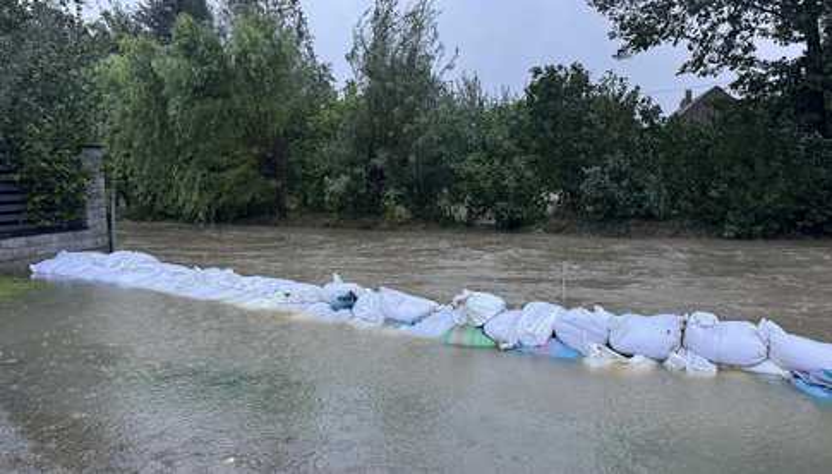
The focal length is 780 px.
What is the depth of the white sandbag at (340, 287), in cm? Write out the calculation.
Edges: (325, 284), (356, 302)
Physical size ≈ 32.3 cm
Size in pixels = √((356 - 325)² + (302 - 284)²) = 36 px
Distance = focal length · physical size / size in pixels = 780 · 32.3 / 36 = 699.8 cm
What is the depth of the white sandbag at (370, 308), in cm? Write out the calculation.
Edges: (369, 288), (369, 324)
Physical size ≈ 30.0 cm
Size in pixels = 324 - 288 = 36 px
Distance = focal length · physical size / size in pixels = 780 · 30.0 / 36 = 650.0 cm
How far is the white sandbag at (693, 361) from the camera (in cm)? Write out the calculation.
Edges: (667, 356), (718, 371)
Physical size ≈ 34.4 cm
Size in pixels = √((718 - 667)² + (371 - 356)²) = 53 px
Distance = focal length · physical size / size in pixels = 780 · 34.4 / 53 = 506.3 cm
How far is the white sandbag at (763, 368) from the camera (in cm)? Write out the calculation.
Edges: (742, 367), (790, 375)
Physical size ≈ 31.1 cm
Size in pixels = √((790 - 742)² + (375 - 367)²) = 49 px
Distance = focal length · physical size / size in pixels = 780 · 31.1 / 49 = 495.1 cm
